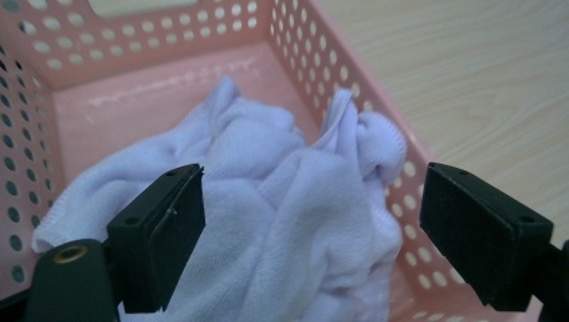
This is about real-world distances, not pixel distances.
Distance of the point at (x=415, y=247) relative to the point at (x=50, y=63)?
about 0.298 m
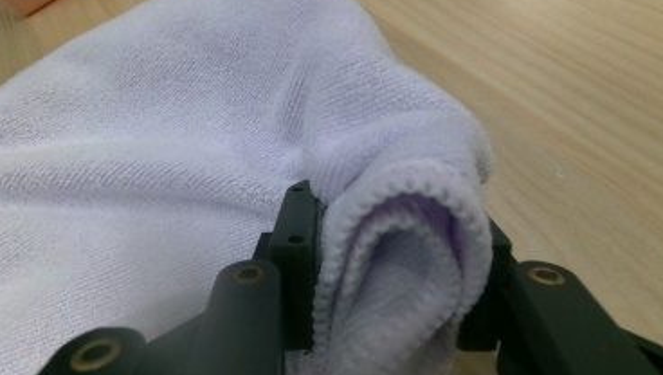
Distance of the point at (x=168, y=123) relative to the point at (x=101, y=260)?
about 0.060 m
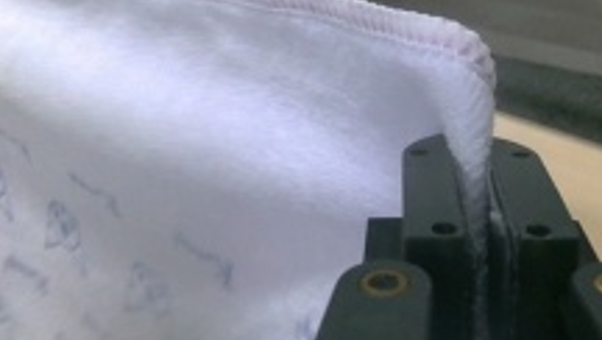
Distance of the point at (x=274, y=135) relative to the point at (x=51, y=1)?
about 0.091 m
